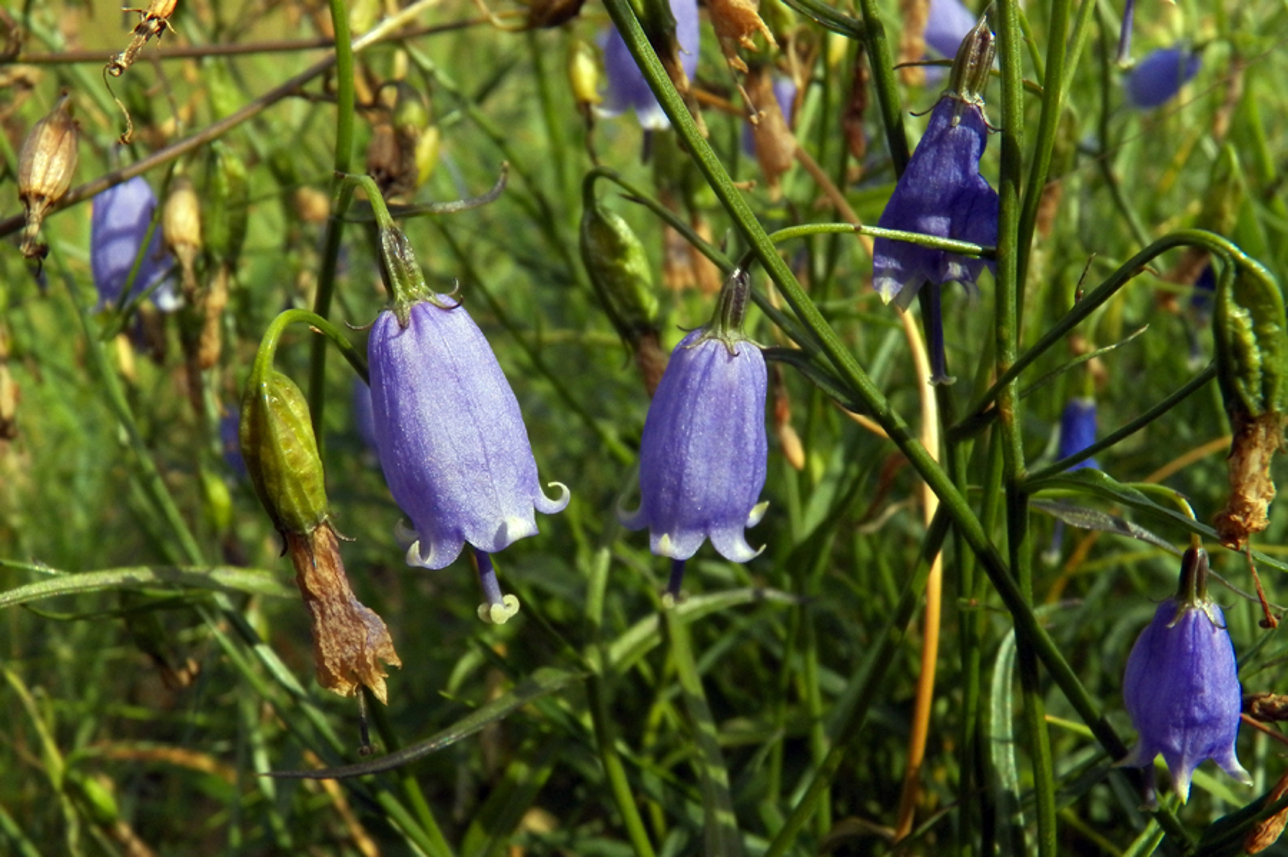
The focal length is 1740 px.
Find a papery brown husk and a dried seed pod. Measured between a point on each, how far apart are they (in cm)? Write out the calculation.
Papery brown husk: pixel (339, 618), depth ≈ 10.2 cm
Dried seed pod: pixel (46, 170), depth ≈ 11.8 cm
Difference in the image plane ≈ 3.6 cm
Depth difference = 11.8 - 10.2 = 1.6 cm
Straight-line distance = √(difference in the image plane² + depth difference²) = √(3.6² + 1.6²) = 3.9 cm
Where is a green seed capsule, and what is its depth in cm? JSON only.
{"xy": [282, 454], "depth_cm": 9.9}
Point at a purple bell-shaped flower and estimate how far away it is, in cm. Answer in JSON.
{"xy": [448, 428], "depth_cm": 10.3}
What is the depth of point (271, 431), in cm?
9.8
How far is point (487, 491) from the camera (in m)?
0.104
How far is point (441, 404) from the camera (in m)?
0.103
